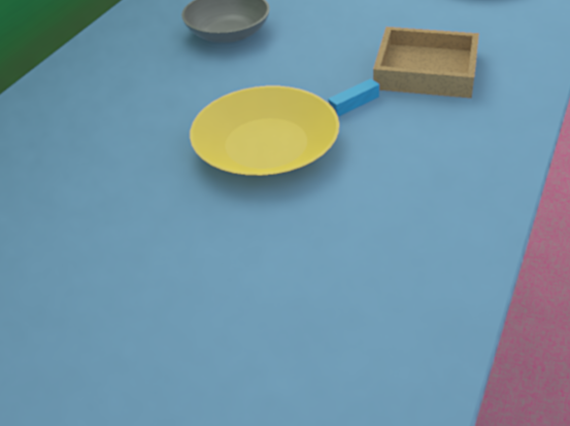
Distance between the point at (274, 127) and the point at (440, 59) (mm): 232 mm
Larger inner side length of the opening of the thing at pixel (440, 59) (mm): 99 mm
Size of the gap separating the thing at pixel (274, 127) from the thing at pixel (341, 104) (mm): 13 mm
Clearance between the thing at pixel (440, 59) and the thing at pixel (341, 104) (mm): 5 mm
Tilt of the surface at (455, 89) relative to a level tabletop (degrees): 90°
